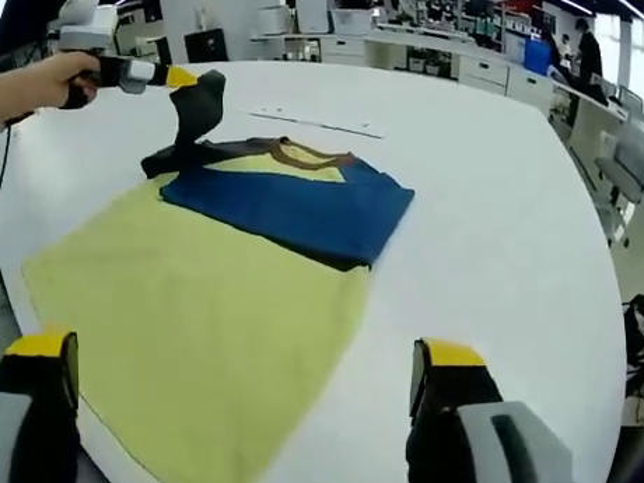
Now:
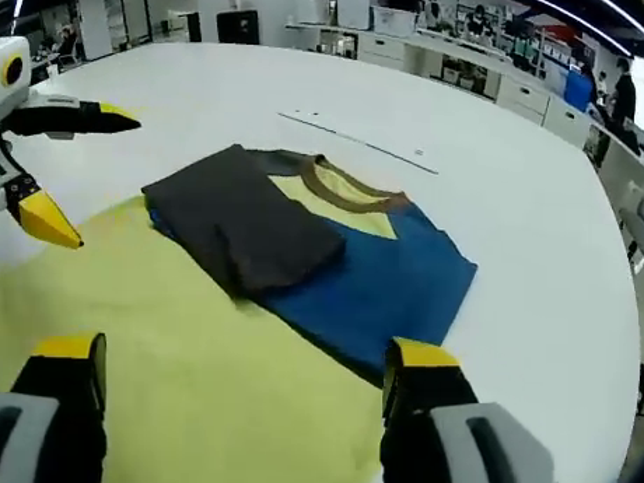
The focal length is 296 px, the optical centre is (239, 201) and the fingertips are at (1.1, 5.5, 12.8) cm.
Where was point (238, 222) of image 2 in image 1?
[226, 186]
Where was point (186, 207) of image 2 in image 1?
[186, 183]
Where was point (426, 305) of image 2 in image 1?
[371, 221]
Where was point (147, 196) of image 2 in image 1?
[154, 180]
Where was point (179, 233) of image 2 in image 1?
[184, 200]
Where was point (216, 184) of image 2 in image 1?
[206, 166]
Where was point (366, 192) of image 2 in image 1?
[321, 156]
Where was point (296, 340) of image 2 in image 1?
[277, 251]
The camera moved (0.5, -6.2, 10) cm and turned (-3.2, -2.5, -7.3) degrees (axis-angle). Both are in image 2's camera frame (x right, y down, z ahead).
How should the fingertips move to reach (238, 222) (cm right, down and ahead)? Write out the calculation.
Match in image 1: (226, 186)
Lens distortion: small
Without the rotation = (226, 186) rotated by (3.2, 2.5, 7.3) degrees = (242, 169)
Disparity in y = 169 − 222 = -53 px
Pixels from centre = 169 − 201 = -32 px
Depth = (focal length × move down − pixels from centre × move ahead) ÷ disparity = (296 × (-6.2) − (-32) × 10) ÷ (-53) = (-1835.2 − (-320)) ÷ (-53) = -1515.2 ÷ (-53) = 28.6 cm
Right of the camera = (x − centre x) × depth ÷ focal length = (238 − 239) × 28.6 ÷ 296 = -0.1 cm
Down from the camera = (y − centre y) × depth ÷ focal length = (222 − 201) × 28.6 ÷ 296 = 2.0 cm
Offset = (right, down, depth) − fingertips = (-0.1, 2.0, 28.6) − (1.1, 5.5, 12.8) = (-1.2, -3.5, 15.8) cm
Is that point where the fingertips would close? no
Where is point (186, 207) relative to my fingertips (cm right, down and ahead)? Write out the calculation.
Match in image 1: (186, 183)
Lens distortion: small
Without the rotation = (186, 183) rotated by (3.2, 2.5, 7.3) degrees = (203, 161)
Disparity in y = 161 − 207 = -46 px
Pixels from centre = 161 − 201 = -40 px
Depth = (focal length × move down − pixels from centre × move ahead) ÷ disparity = (296 × (-6.2) − (-40) × 10) ÷ (-46) = (-1835.2 − (-400)) ÷ (-46) = -1435.2 ÷ (-46) = 31.2 cm
Right of the camera = (x − centre x) × depth ÷ focal length = (186 − 239) × 31.2 ÷ 296 = -5.6 cm
Down from the camera = (y − centre y) × depth ÷ focal length = (207 − 201) × 31.2 ÷ 296 = 0.6 cm
Offset = (right, down, depth) − fingertips = (-5.6, 0.6, 31.2) − (1.1, 5.5, 12.8) = (-6.7, -4.9, 18.4) cm
Is that point where the fingertips would close? no
